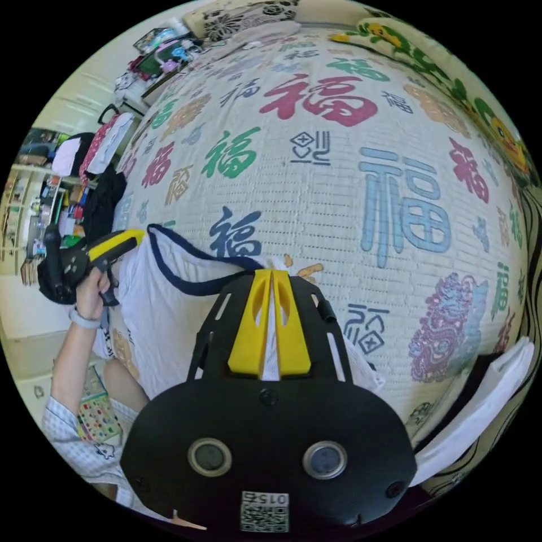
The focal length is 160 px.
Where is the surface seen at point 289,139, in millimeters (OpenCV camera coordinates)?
(25, -190, 176)

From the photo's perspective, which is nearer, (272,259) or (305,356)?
(305,356)

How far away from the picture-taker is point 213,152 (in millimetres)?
214

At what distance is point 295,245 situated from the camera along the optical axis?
0.178 meters

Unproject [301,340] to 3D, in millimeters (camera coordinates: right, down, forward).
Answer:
(13, 30, 68)

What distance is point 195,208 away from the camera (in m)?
0.222

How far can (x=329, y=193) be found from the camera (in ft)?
0.543

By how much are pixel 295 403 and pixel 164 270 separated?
289mm

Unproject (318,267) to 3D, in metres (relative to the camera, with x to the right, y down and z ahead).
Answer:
(0.052, -0.008, 0.171)

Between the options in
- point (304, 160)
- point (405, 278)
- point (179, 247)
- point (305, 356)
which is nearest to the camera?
point (305, 356)

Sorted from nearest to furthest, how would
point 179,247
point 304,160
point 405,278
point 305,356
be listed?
1. point 305,356
2. point 405,278
3. point 304,160
4. point 179,247

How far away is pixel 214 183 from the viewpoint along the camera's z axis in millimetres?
210

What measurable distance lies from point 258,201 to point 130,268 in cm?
35.3

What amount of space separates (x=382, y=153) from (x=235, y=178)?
0.207 metres

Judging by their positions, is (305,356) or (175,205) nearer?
(305,356)

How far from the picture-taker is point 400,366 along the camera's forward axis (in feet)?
0.462

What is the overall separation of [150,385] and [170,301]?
0.303 meters

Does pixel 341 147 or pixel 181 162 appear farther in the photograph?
pixel 181 162

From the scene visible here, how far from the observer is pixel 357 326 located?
0.159 metres

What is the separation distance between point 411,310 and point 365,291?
0.067m

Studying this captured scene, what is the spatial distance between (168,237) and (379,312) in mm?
334

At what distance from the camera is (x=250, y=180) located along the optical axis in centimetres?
19.2

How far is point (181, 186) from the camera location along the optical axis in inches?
9.34
